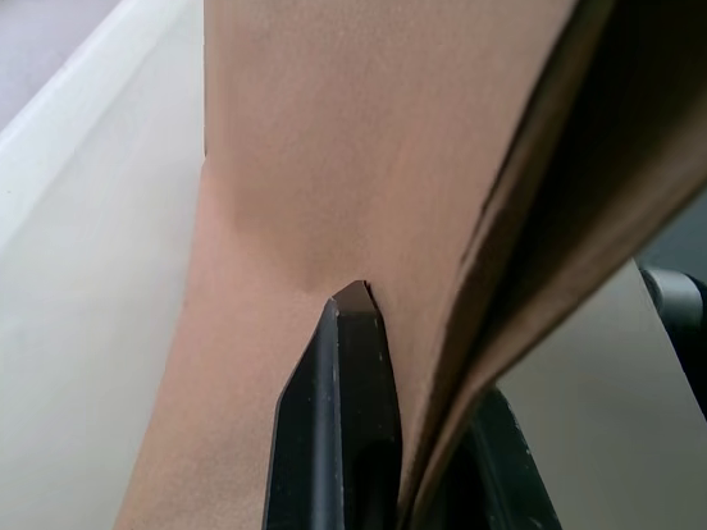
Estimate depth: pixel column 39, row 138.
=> About 290 millimetres.
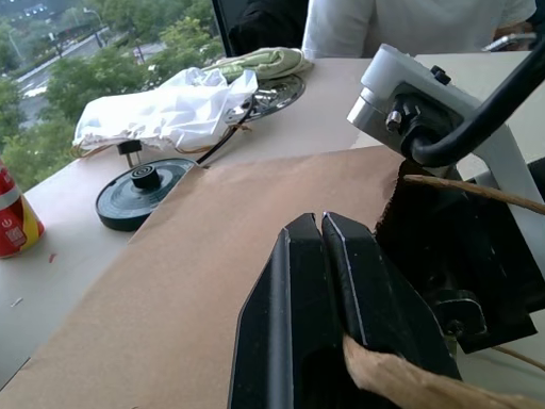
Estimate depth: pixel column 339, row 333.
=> About 59 millimetres.
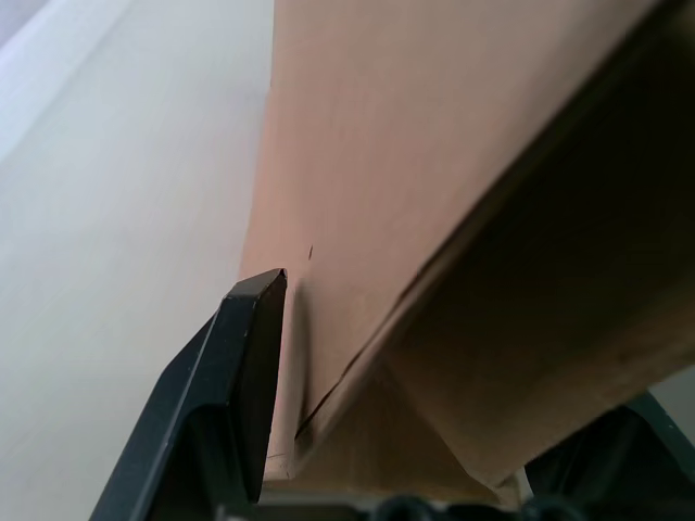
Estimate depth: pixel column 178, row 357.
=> About 66 millimetres.
